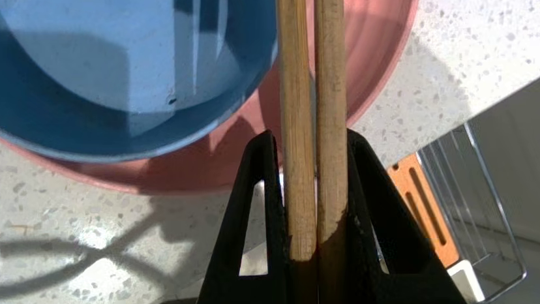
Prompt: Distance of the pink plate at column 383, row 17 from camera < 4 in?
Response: no

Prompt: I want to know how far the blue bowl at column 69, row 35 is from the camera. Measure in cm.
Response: Close to 16.8 cm.

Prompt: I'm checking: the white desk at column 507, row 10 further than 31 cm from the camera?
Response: no

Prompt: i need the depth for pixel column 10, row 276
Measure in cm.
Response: Around 17.9 cm.

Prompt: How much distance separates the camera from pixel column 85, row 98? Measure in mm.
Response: Pixel column 85, row 98 sits about 169 mm away.

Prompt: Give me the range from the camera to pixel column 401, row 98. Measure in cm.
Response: Pixel column 401, row 98 sits about 21.4 cm away.

